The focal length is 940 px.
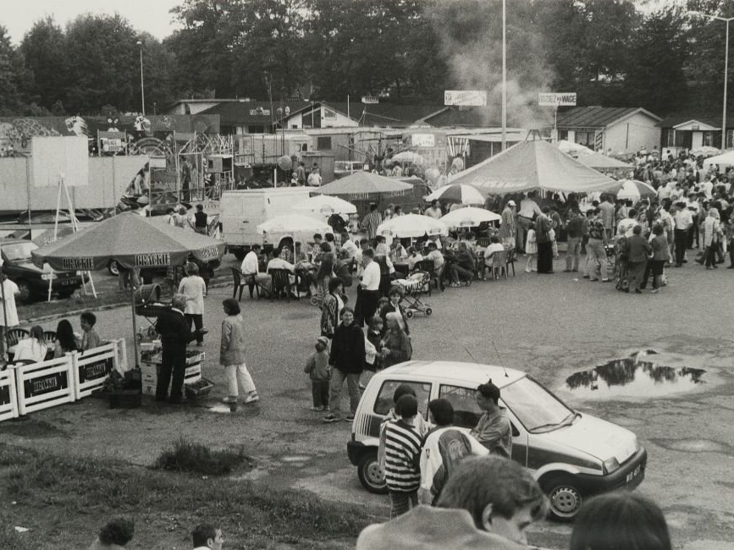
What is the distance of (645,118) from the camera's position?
75.6m

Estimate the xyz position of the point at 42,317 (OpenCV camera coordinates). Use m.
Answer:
(-6.81, 0.90, 19.96)

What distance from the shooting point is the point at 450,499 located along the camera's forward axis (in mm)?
2969

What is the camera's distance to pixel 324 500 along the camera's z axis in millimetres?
9718

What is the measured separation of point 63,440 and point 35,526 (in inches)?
131

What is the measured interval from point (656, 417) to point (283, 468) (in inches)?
200

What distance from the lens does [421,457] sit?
671 centimetres

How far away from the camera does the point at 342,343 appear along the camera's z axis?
1262 centimetres

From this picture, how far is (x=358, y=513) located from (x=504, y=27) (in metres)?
29.4

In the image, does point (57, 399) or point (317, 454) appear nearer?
point (317, 454)

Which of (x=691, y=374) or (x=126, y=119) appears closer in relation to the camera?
(x=691, y=374)

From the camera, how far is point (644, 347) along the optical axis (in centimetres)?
1646

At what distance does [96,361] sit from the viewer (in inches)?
560

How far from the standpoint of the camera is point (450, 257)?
75.2 ft

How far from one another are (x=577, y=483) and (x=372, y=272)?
8421 millimetres

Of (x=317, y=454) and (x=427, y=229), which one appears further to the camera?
(x=427, y=229)

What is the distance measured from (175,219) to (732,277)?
1495 centimetres

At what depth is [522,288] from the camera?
22525 mm

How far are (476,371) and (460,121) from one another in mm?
60507

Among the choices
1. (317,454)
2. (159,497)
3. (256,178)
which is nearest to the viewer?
(159,497)

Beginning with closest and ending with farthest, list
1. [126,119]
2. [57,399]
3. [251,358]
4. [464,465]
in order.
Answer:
1. [464,465]
2. [57,399]
3. [251,358]
4. [126,119]

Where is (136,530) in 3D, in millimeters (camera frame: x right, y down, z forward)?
(-2125, 2356, 8751)

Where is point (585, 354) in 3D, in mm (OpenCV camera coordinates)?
(3707, 1343, 15978)
